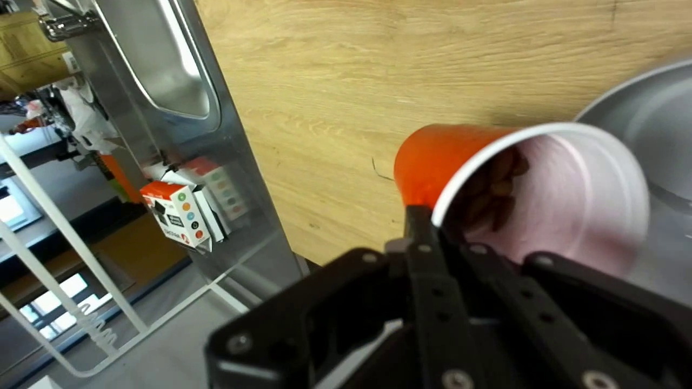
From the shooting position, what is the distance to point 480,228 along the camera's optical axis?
8.88 inches

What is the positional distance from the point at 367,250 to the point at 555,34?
25.2 cm

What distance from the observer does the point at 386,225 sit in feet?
1.86

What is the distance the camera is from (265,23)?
0.49 meters

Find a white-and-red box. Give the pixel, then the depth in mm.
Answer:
(178, 214), 1133 mm

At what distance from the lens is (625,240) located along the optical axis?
0.559ft

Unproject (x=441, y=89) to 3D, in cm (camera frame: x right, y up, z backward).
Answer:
(8.8, 10.0, -37.3)

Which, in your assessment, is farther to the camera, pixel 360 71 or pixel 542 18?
pixel 360 71

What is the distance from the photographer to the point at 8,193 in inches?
123.14

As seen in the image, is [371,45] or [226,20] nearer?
[371,45]

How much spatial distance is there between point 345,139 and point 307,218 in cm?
25.0

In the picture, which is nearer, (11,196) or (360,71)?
(360,71)

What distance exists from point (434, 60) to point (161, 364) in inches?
69.14

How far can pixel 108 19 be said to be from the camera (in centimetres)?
80.7

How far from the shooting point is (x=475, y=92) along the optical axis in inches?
13.84

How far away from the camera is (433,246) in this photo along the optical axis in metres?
0.13

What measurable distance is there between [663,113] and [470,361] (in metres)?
0.29

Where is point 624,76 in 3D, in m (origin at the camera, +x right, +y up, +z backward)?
(0.188, 0.081, -0.270)

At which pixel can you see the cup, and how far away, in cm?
(433,154), 19.3 cm
